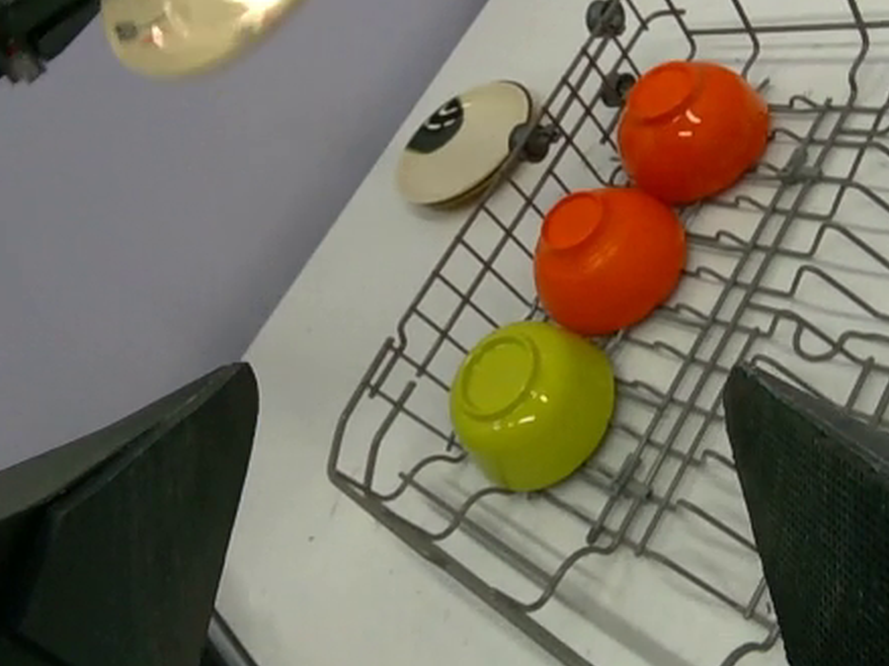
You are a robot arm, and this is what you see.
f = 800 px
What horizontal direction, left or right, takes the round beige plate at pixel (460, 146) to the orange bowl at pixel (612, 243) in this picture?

right

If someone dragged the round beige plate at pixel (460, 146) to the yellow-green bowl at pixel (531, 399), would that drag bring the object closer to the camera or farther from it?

closer

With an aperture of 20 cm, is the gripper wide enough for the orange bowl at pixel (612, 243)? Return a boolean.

true

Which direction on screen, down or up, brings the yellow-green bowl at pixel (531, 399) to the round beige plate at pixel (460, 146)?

up

